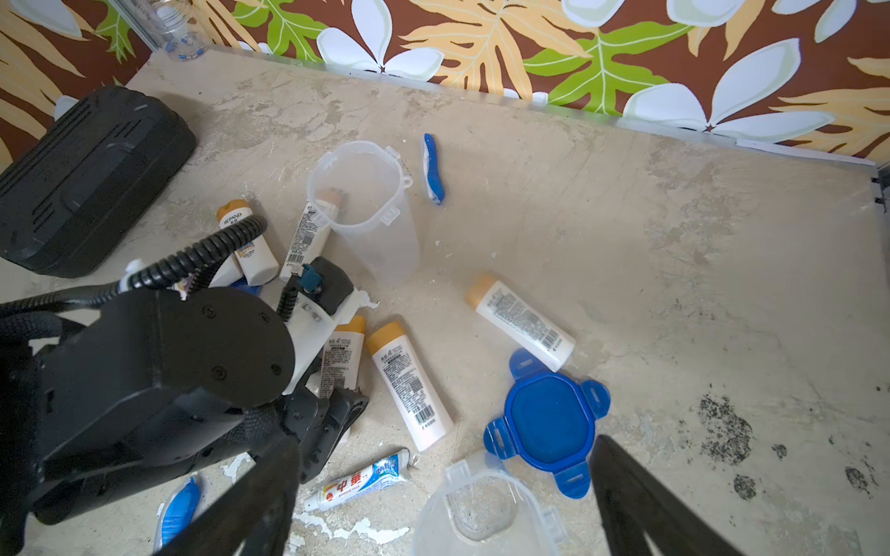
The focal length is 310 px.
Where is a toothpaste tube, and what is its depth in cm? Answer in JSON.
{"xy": [360, 480], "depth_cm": 29.1}
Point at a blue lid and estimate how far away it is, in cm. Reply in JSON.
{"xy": [548, 422], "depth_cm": 30.6}
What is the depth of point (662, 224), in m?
0.378
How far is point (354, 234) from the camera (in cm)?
25.5
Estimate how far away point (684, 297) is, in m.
0.346
